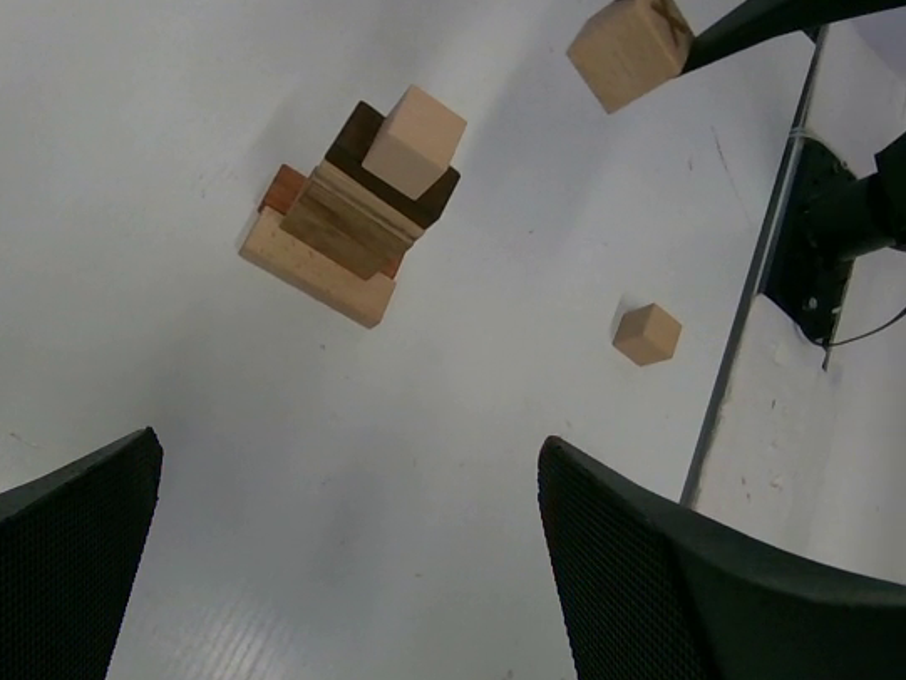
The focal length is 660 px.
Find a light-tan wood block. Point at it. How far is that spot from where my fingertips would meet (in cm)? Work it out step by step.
Where the fingertips would meet: pixel (344, 447), depth ~ 14.9 cm
Light-tan wood block: pixel (632, 47), depth ~ 23.0 cm
Ahead = object depth - fingertip depth = 23.0 - 14.9 = 8.1 cm
Right of the fingertips ~ 9.8 cm
Down from the fingertips ~ -13.1 cm
Distance = sqrt(ahead**2 + right**2 + down**2) = sqrt(8.1**2 + 9.8**2 + (-13.1)**2) = 18.3 cm
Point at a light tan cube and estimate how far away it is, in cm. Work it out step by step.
Location: (647, 335)
Edge pixels: (625, 317), (672, 355)
Size in pixels = sqrt((672 - 625)**2 + (355 - 317)**2) = 60 px
Physical size ~ 4.2 cm
Depth = focal length * physical size / size in pixels = 660 * 4.2 / 60 = 46.2 cm
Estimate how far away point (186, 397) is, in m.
0.345
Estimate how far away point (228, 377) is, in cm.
35.6
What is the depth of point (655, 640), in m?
0.087
